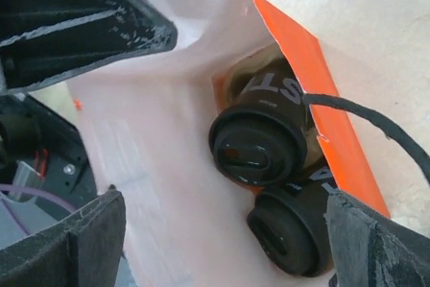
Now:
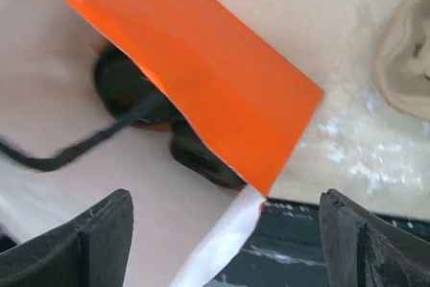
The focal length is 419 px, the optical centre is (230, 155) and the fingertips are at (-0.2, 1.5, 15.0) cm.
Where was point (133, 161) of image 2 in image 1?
[214, 206]
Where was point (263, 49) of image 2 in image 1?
[359, 154]
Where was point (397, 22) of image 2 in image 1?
out of view
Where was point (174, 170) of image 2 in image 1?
[243, 235]
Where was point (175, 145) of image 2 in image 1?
[253, 212]
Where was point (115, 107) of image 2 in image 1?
[220, 155]
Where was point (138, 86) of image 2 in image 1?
[250, 152]
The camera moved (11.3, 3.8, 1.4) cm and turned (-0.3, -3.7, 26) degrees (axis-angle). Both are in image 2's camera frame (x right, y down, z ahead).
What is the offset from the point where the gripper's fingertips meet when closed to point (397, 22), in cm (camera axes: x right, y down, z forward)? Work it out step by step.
Same point in image 1: out of view, so can't triangulate
Depth ≈ 32.9 cm
Right of the camera ≈ 13.3 cm
Down from the camera ≈ -10.6 cm
From the fingertips = (right, down, depth) - fingertips = (13.3, -10.6, 32.9) - (-0.2, 1.5, 15.0) = (13.5, -12.1, 17.9) cm
Would the fingertips close on that exact spot? no
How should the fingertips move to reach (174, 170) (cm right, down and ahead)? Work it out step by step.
Same point in image 1: (243, 235)
Lens distortion: small
Without the rotation = (243, 235) rotated by (0.3, 3.7, -26) degrees = (303, 213)
Parallax in x = 303 - 174 = 129 px
Pixels from centre = 303 - 230 = 73 px
Depth = (focal length × move right - pixels from centre × move ahead) / parallax = (419 × 11.3 - 73 × 1.4) / 129 = (4734.7 - 102.2) / 129 = 4632.5 / 129 = 35.9 cm
Right of the camera = (x - centre x) × depth / focal length = (174 - 230) × 35.9 / 419 = -4.8 cm
Down from the camera = (y - centre y) × depth / focal length = (170 - 155) × 35.9 / 419 = 1.3 cm
From the fingertips = (right, down, depth) - fingertips = (-4.8, 1.3, 35.9) - (-0.2, 1.5, 15.0) = (-4.6, -0.2, 20.9) cm
Would the fingertips close on that exact spot? no
